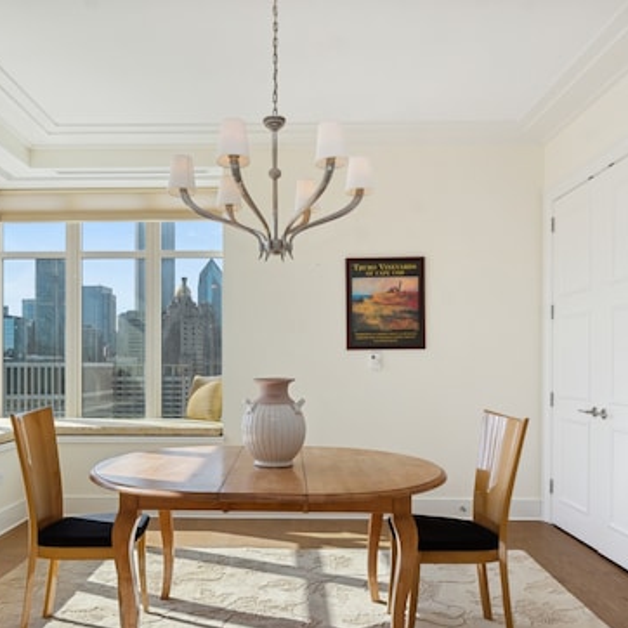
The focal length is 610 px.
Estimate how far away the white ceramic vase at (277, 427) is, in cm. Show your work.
Opposite edges: (274, 376), (274, 467)
Physical size ~ 37.2 cm
Size in the image = 467 - 376 = 91 px
Distance = focal length * physical size / size in the image = 610 * 37.2 / 91 = 249.4 cm
